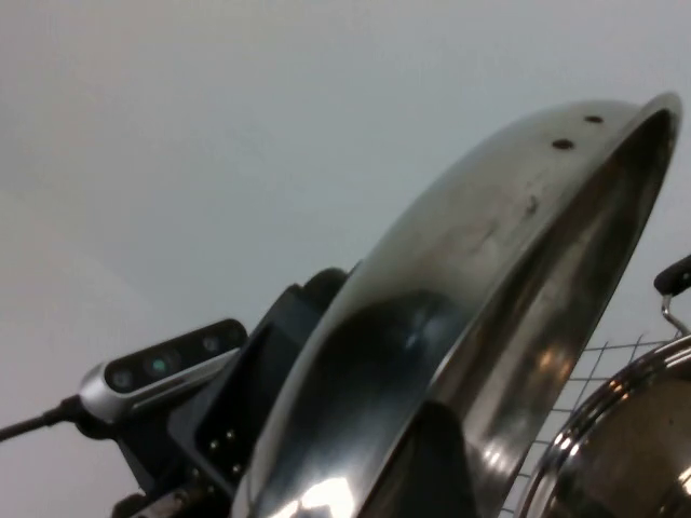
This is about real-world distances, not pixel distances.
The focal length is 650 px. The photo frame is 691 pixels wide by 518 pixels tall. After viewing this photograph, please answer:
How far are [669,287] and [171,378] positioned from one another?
0.978 feet

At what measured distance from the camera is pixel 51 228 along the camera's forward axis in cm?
101.9

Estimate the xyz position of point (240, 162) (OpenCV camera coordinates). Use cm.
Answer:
(-12.4, -13.3, 78.8)

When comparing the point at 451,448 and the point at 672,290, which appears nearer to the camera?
the point at 451,448

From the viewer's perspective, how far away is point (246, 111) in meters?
0.715

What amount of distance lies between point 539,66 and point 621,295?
10.07 inches

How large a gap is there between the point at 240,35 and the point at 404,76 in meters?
0.180

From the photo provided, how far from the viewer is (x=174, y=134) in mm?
810

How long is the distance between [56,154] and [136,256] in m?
0.190

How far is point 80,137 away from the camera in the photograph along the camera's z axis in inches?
35.88

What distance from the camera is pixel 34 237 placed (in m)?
0.989

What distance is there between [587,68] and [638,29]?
0.046 meters

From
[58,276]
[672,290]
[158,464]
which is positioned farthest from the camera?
[58,276]

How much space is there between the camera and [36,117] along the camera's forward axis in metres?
0.920

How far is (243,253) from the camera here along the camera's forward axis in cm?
96.2

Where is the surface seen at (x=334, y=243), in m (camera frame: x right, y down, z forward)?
(-0.012, -0.037, 0.818)

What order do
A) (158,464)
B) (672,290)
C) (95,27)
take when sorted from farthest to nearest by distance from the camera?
(95,27) > (672,290) > (158,464)

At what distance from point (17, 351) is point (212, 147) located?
1.370 ft

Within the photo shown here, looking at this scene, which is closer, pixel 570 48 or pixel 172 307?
pixel 570 48

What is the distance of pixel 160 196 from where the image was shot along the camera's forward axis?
94.2 centimetres

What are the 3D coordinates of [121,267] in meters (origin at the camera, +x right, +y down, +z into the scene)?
(-0.354, -0.010, 1.049)

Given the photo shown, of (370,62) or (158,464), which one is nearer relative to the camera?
(158,464)

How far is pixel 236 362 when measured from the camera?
0.199m
